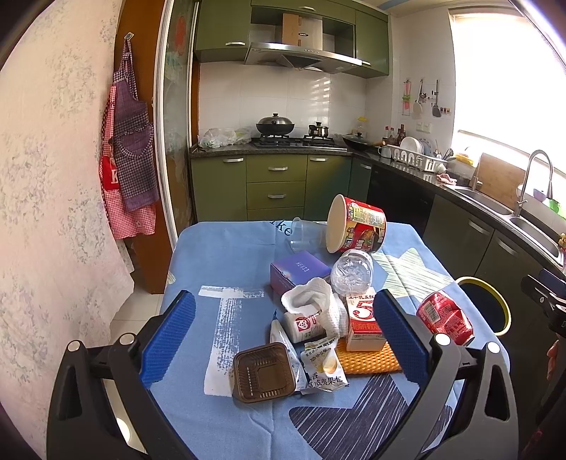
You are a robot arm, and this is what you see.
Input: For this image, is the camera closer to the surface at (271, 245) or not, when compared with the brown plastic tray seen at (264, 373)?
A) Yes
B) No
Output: B) No
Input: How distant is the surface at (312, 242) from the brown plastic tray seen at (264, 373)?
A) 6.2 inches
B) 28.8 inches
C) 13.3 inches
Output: C) 13.3 inches
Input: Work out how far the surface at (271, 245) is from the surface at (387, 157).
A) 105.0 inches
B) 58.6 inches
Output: B) 58.6 inches
